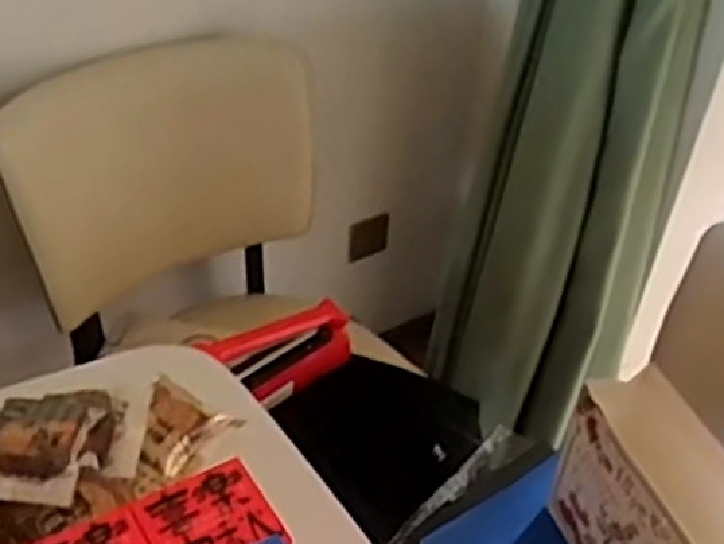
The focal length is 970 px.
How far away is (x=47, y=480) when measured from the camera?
78.4cm

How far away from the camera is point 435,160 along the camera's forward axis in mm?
1842

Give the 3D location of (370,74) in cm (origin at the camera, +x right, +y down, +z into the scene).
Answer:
(1.7, -36.1, 179.3)

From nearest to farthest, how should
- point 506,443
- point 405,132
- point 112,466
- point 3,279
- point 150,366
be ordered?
point 112,466
point 150,366
point 506,443
point 3,279
point 405,132

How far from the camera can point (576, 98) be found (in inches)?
54.57

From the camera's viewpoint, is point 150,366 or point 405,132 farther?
point 405,132

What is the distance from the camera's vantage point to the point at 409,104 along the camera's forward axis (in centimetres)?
181.3

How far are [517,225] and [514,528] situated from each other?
556 millimetres

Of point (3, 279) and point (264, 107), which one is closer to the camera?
point (264, 107)

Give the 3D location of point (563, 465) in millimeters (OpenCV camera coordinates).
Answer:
(242, 232, 1140)

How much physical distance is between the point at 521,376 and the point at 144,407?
0.88m

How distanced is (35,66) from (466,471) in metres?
0.93

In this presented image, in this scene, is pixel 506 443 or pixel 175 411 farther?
pixel 506 443

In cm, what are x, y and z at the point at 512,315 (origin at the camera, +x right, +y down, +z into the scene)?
(24.9, 7.3, 159.2)

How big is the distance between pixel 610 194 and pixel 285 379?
21.82 inches

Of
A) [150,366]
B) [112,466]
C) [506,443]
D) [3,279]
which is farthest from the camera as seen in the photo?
[3,279]

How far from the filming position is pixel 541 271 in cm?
154.0

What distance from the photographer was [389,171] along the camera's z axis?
72.58 inches

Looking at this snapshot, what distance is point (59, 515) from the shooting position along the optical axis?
2.544 feet

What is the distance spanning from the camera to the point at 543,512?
1150mm

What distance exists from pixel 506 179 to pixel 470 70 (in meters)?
0.35

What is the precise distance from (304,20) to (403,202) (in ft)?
1.24

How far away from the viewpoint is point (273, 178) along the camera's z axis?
1.40 meters
